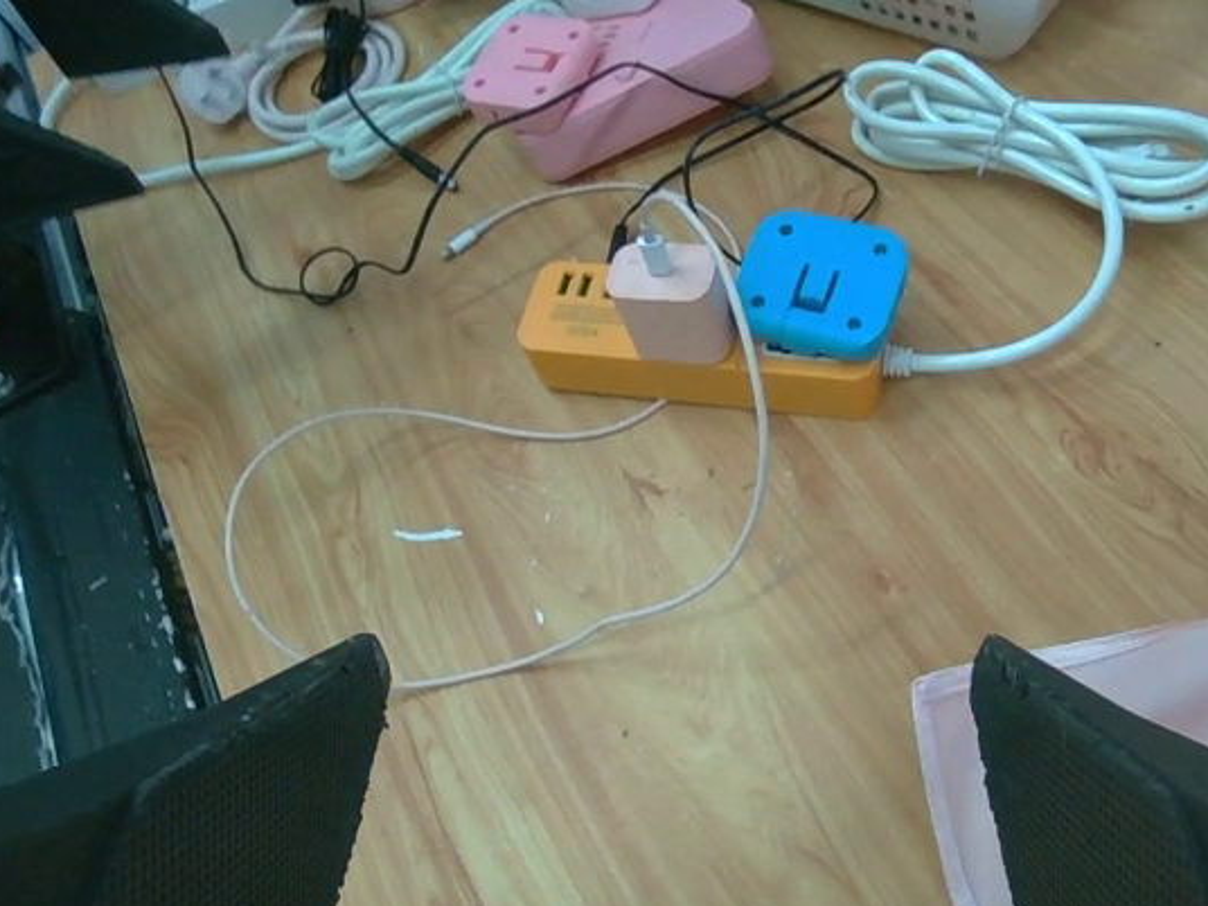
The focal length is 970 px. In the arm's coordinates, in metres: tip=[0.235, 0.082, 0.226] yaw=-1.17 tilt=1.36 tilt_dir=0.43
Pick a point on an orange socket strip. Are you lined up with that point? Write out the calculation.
Orange socket strip: pixel (573, 336)
Going straight down, the gripper lands at: (794, 882)
Gap right in the picture ≈ -0.084 m
Gap up in the picture ≈ 0.222 m
Picture right, in the arm's axes = (cos(yaw), sin(yaw)) = (cos(-1.17), sin(-1.17)) = (0.390, -0.921)
Picture up, in the arm's axes = (-sin(yaw), cos(yaw)) = (0.921, 0.390)
Move = gap right × picture right + gap up × picture up = -0.084 × (0.390, -0.921) + 0.222 × (0.921, 0.390) = (0.172, 0.164) m
Goal = tip + move = (0.235, 0.082) + (0.172, 0.164) = (0.407, 0.246) m
Length of the move = √(0.172² + 0.164²) = 0.238 m
Lined up (within 0.02 m)? 0.238 ≥ 0.02, so no
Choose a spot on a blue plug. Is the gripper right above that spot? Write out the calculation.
Blue plug: pixel (825, 264)
Going straight down, the gripper lands at: (794, 882)
Gap right in the picture ≈ 0.027 m
Gap up in the picture ≈ 0.228 m
Picture right, in the arm's axes = (cos(yaw), sin(yaw)) = (cos(-1.17), sin(-1.17)) = (0.390, -0.921)
Picture up, in the arm's axes = (-sin(yaw), cos(yaw)) = (0.921, 0.390)
Move = gap right × picture right + gap up × picture up = 0.027 × (0.390, -0.921) + 0.228 × (0.921, 0.390) = (0.221, 0.064) m
Goal = tip + move = (0.235, 0.082) + (0.221, 0.064) = (0.456, 0.146) m
Length of the move = √(0.221² + 0.064²) = 0.230 m
Lined up (within 0.02 m)? 0.230 ≥ 0.02, so no
